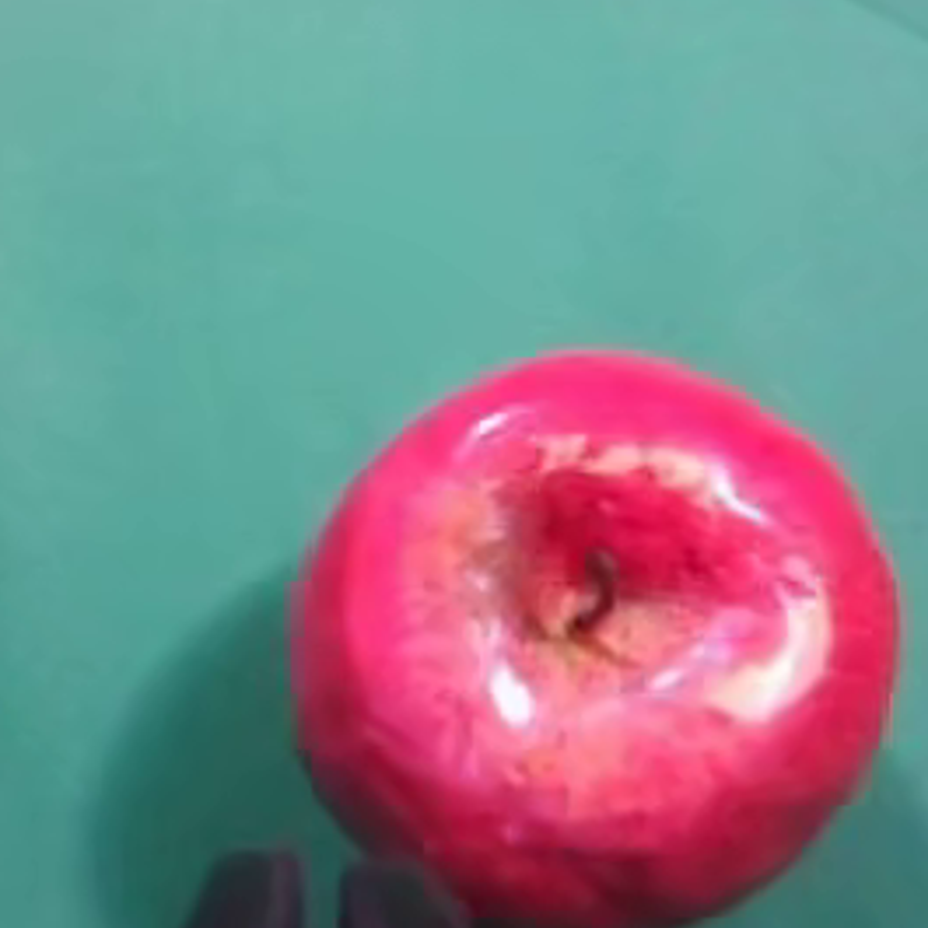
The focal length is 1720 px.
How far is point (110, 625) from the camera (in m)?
0.279
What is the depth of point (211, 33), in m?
0.301
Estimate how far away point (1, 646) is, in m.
0.279
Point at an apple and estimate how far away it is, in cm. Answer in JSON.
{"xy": [597, 614], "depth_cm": 20.7}
